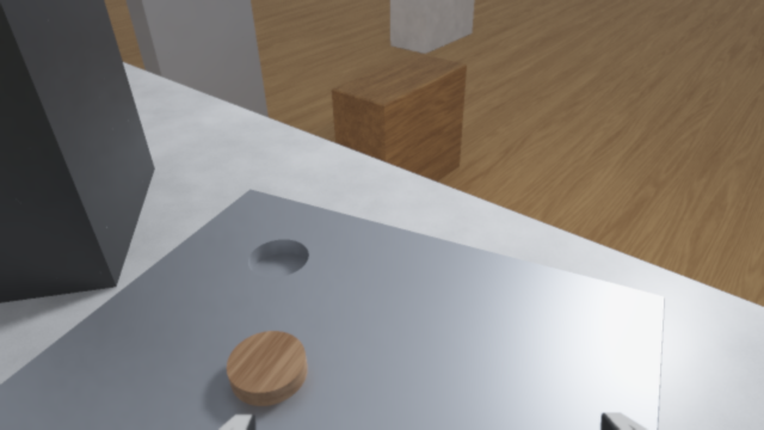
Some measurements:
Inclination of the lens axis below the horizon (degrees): 34
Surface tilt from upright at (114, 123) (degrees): 0
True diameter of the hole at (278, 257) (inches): 1.0
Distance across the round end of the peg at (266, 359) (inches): 1.0
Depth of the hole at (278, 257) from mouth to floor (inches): 0.3
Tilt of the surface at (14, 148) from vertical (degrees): 0
